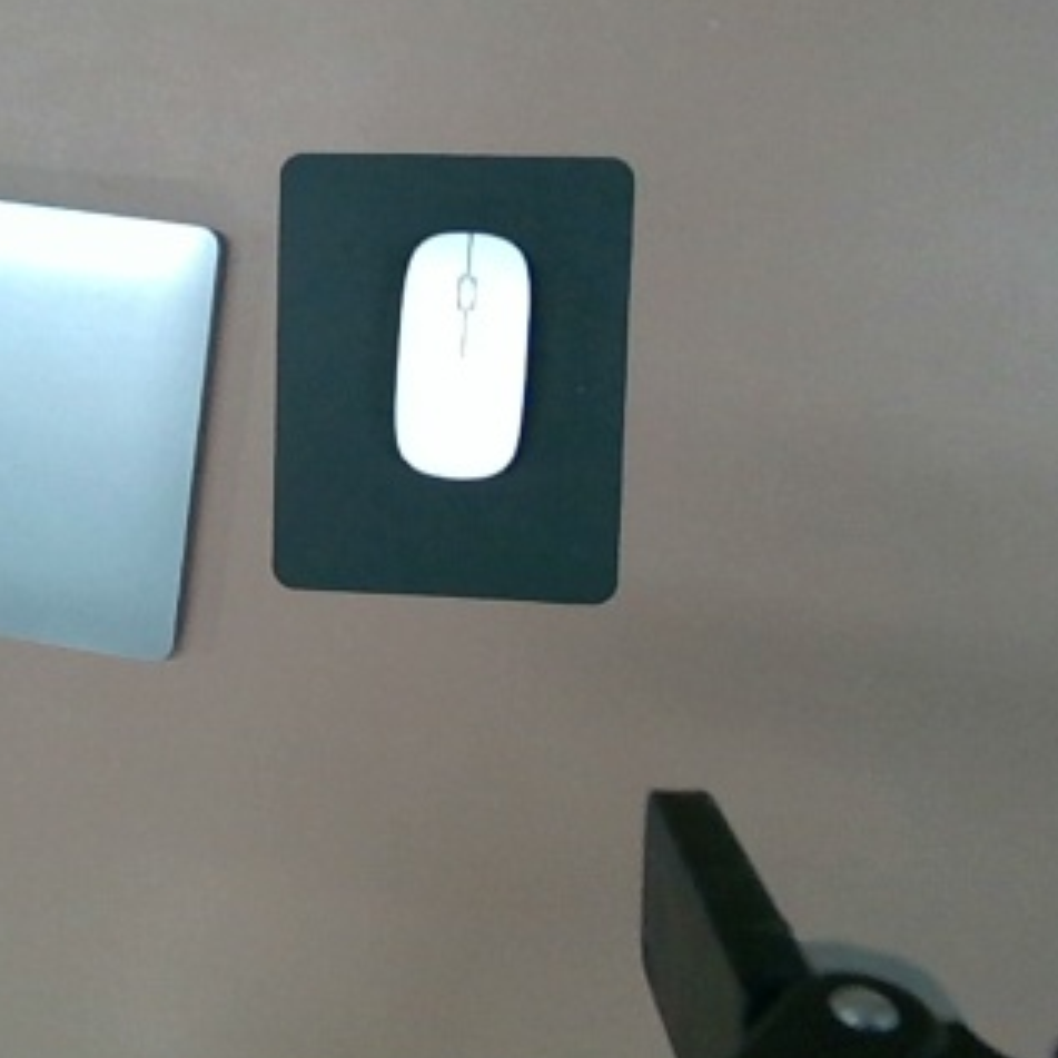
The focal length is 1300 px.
Query: How wide must the gripper open to fit around the white mouse?
[A] 15 centimeters
[B] 6 centimeters
[C] 9 centimeters
[D] 23 centimeters
Result: B
